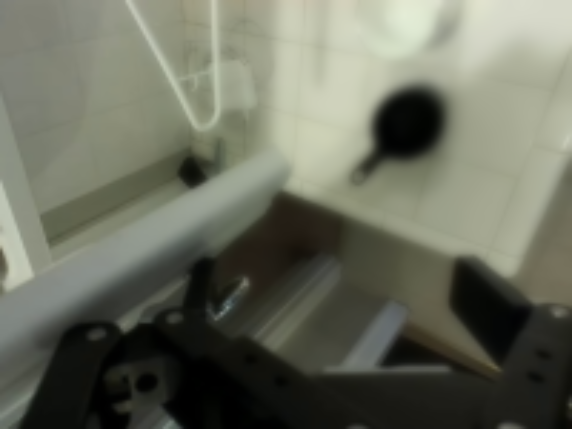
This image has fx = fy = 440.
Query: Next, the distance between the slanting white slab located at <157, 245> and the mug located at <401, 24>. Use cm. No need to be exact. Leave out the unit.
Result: 45
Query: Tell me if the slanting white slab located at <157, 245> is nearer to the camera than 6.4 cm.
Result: No.
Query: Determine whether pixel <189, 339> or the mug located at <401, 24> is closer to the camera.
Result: pixel <189, 339>
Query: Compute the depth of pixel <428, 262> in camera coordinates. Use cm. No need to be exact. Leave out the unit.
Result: 185
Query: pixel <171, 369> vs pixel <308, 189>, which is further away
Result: pixel <308, 189>
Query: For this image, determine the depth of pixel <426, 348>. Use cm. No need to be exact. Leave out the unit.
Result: 209
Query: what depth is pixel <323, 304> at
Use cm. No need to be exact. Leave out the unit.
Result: 203
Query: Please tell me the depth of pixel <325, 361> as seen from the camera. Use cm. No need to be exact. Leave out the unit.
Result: 177
